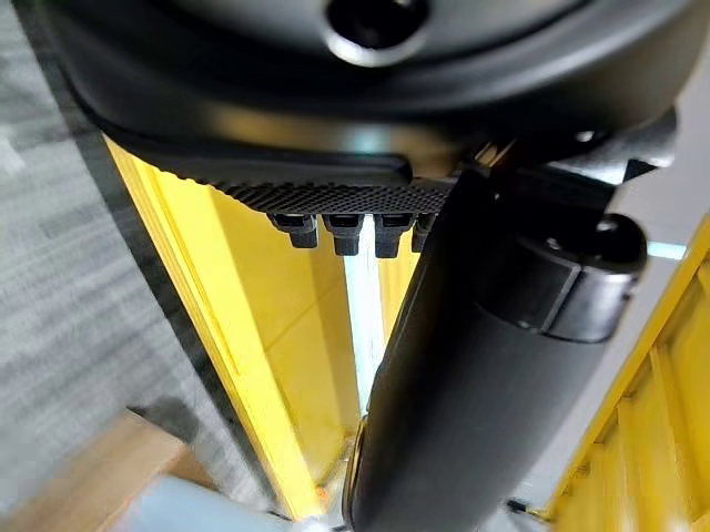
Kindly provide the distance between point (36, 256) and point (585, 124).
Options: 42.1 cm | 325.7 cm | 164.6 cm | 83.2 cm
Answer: 83.2 cm
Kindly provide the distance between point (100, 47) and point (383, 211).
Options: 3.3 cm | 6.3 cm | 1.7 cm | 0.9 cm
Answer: 6.3 cm
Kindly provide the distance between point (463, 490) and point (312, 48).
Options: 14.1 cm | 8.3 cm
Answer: 8.3 cm
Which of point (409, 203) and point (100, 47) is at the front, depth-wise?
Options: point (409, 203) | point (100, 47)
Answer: point (100, 47)
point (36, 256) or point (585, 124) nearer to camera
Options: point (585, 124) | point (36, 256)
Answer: point (585, 124)
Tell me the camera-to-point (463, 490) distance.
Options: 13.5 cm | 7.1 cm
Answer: 7.1 cm
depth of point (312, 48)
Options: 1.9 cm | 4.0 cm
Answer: 4.0 cm
